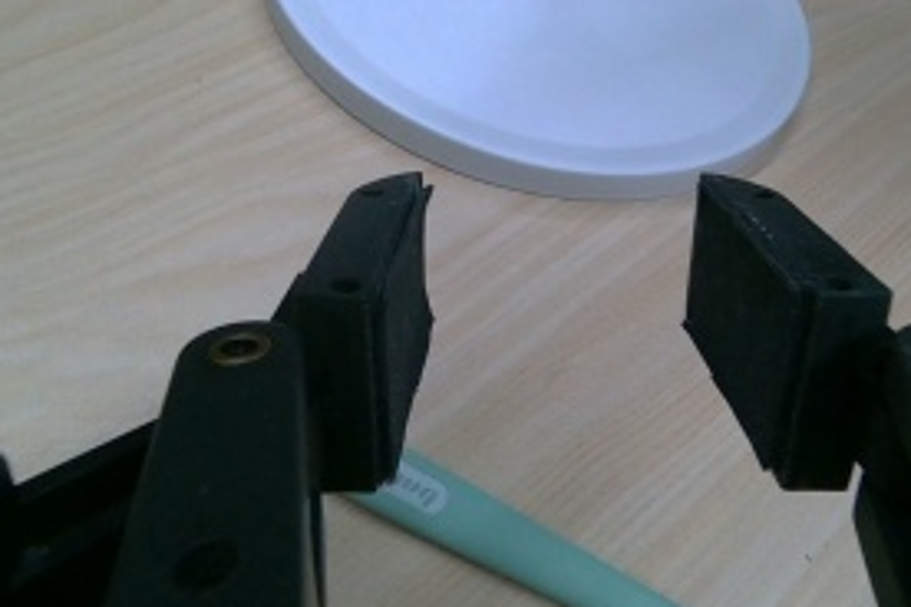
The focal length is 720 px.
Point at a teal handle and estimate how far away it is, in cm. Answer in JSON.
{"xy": [430, 503], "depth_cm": 15.4}
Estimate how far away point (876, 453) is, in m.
0.076
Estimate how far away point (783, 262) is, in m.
0.084
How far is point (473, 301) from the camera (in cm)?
19.3
